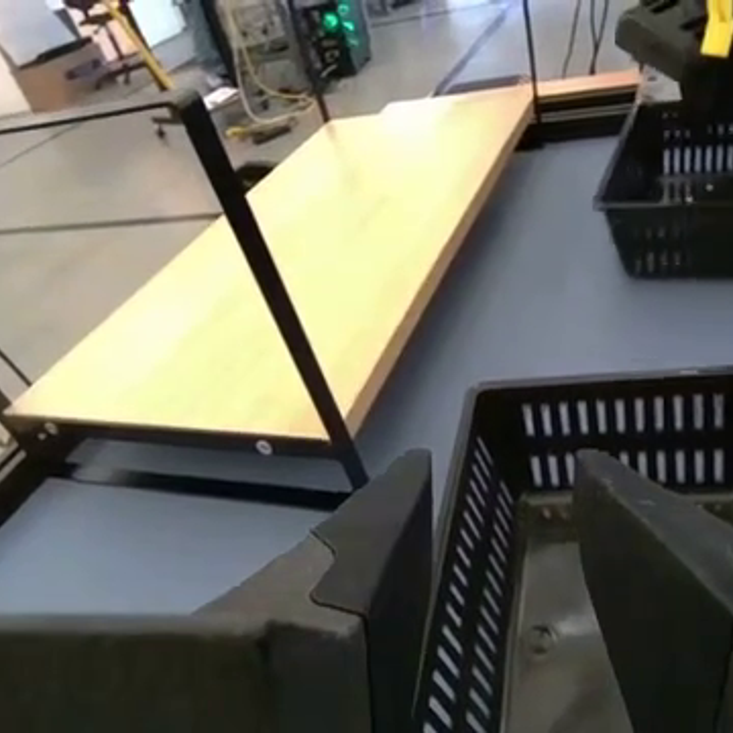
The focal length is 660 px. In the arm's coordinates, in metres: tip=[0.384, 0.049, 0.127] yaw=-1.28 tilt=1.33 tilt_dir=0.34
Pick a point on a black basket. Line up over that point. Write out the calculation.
Black basket: pixel (677, 212)
Spot straight below the gripper: below the image
Error right in the image: about 0.100 m
Error up in the image: about 0.252 m
Image right, in the arm's axes = (cos(yaw), sin(yaw)) = (cos(-1.28), sin(-1.28)) = (0.287, -0.958)
Image up, in the arm's axes = (-sin(yaw), cos(yaw)) = (0.958, 0.287)
Move = error right * image right + error up * image up = 0.100 * (0.287, -0.958) + 0.252 * (0.958, 0.287) = (0.270, -0.023) m
Goal = tip + move = (0.384, 0.049) + (0.270, -0.023) = (0.654, 0.026) m
Length of the move = sqrt(0.270^2 + (-0.023)^2) = 0.271 m
Already lined up (within 0.02 m)? 0.271 >= 0.02, so no
